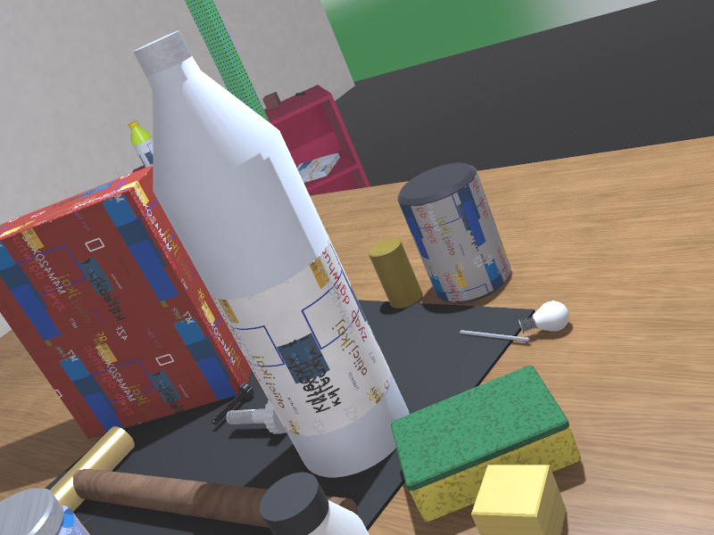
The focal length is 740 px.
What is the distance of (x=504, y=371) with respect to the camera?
0.560 meters

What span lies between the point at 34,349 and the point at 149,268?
149 millimetres

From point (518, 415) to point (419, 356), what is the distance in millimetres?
172

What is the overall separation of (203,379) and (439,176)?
283mm

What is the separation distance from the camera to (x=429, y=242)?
64.8 cm

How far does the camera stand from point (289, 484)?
1.161 ft

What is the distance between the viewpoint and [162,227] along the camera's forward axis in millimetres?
631

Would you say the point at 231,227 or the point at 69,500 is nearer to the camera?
the point at 231,227

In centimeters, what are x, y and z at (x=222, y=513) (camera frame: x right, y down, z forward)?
(-9.3, 17.0, 51.3)

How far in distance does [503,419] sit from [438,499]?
63 millimetres

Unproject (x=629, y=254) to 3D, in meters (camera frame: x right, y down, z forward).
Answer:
(0.234, -0.011, 0.634)

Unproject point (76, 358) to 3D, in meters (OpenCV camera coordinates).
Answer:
(-0.257, 0.084, 0.678)

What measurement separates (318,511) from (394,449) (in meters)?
0.192

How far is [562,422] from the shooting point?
0.434m

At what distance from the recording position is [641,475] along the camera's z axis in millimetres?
425

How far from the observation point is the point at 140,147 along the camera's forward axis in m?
2.187

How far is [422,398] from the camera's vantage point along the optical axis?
22.31 inches

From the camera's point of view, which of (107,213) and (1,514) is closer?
(1,514)

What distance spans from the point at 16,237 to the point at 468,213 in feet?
1.258

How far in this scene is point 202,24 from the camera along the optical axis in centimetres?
183.7

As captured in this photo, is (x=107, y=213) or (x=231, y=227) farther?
(x=107, y=213)

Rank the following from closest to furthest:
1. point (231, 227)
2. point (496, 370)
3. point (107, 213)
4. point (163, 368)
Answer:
point (231, 227), point (496, 370), point (107, 213), point (163, 368)

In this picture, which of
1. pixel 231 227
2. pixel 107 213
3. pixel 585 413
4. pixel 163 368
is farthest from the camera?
pixel 163 368
